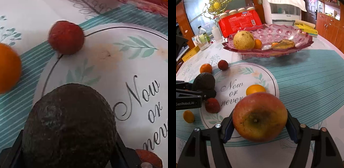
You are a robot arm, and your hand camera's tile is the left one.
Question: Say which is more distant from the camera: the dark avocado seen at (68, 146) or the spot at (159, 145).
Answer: the spot at (159, 145)

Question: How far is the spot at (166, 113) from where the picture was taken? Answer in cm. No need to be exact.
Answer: 14 cm

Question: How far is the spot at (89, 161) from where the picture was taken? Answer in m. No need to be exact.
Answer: 0.07 m

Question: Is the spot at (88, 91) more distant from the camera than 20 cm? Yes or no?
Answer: no

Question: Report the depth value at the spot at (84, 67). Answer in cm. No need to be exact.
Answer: 15 cm

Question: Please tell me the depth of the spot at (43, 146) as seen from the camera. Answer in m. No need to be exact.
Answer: 0.07 m

